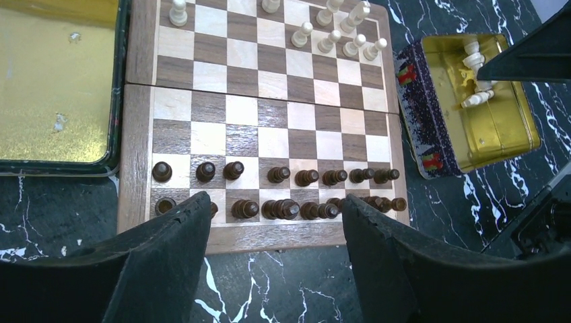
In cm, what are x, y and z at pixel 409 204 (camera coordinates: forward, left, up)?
(35.7, -15.9, -4.9)

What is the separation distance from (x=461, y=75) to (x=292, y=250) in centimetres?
35.8

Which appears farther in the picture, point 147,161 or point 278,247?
point 278,247

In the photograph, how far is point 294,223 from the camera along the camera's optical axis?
0.27m

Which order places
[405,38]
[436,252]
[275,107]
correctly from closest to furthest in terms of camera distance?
[436,252], [275,107], [405,38]

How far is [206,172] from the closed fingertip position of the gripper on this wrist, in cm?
10.0

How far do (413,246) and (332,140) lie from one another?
0.23 m

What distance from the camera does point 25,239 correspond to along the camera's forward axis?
0.725ft

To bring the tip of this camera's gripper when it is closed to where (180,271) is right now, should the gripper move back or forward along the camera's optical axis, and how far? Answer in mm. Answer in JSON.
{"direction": "back", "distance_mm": 47}

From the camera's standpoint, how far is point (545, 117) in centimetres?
49.5

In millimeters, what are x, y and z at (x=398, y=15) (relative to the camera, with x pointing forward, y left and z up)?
(409, -168, 212)

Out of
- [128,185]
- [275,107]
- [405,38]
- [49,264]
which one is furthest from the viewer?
[405,38]

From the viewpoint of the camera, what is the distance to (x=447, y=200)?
381mm

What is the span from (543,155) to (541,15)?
0.29 metres

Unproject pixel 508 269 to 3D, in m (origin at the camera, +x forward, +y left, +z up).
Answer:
(0.042, -0.033, -0.015)

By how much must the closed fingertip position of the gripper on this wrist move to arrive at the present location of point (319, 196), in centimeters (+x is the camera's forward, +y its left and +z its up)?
(13.8, -4.1, -1.4)

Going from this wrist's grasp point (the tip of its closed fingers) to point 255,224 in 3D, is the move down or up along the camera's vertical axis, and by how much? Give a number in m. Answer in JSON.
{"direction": "down", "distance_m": 0.036}

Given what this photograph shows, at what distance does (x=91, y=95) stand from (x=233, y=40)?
137 mm

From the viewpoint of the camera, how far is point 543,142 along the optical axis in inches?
18.91

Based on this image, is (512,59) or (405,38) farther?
(405,38)

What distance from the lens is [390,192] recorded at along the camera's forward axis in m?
0.32

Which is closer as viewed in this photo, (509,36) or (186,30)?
(186,30)

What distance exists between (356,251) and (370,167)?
0.18 m

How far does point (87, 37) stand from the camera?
25.7cm

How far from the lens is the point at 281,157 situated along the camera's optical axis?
280 millimetres

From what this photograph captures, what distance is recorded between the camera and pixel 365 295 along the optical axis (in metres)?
0.11

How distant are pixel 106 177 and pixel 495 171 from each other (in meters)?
0.50
